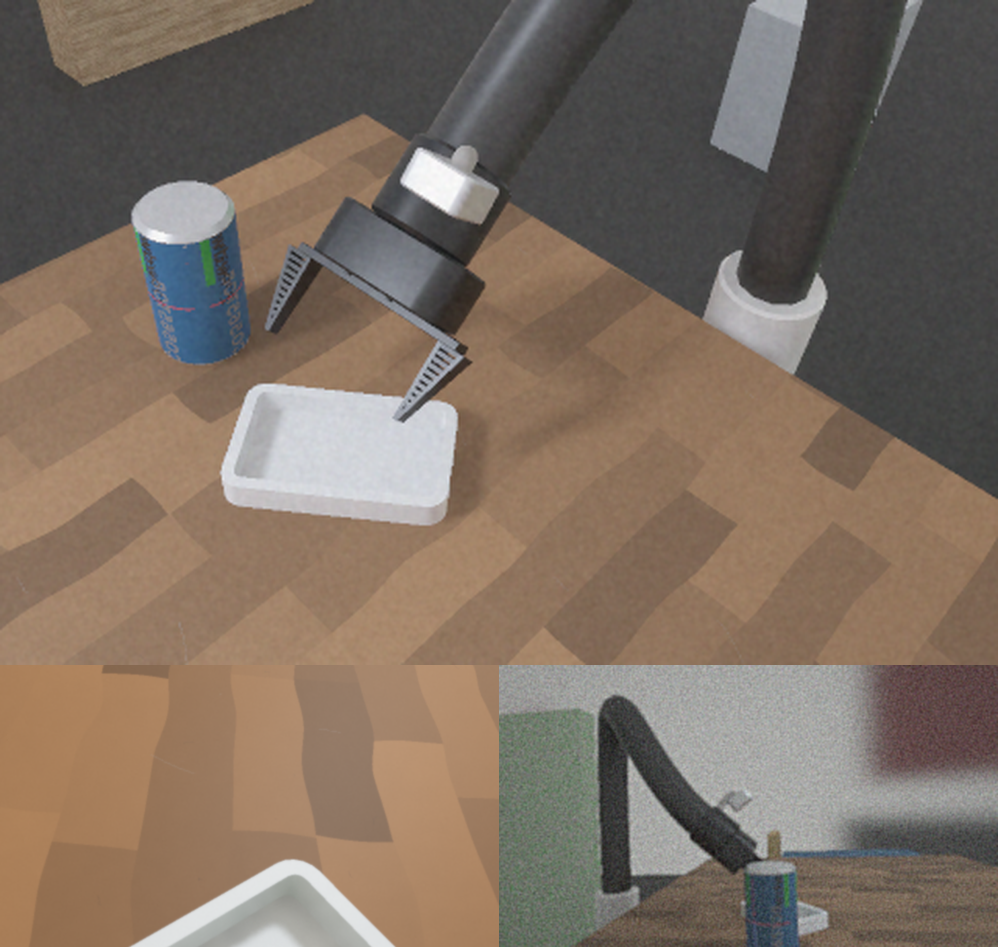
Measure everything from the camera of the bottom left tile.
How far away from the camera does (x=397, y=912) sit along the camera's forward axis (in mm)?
237

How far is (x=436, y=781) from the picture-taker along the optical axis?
305 millimetres

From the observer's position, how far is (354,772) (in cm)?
30.0

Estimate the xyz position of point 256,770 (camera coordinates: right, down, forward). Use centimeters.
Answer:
(0.3, -2.1, 29.1)

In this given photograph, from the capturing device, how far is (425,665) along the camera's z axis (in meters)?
0.39

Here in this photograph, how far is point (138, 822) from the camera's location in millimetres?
251

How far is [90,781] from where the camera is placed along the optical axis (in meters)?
0.27

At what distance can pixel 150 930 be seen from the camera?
0.689 ft

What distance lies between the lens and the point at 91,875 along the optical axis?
0.736 feet

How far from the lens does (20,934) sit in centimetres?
19.9
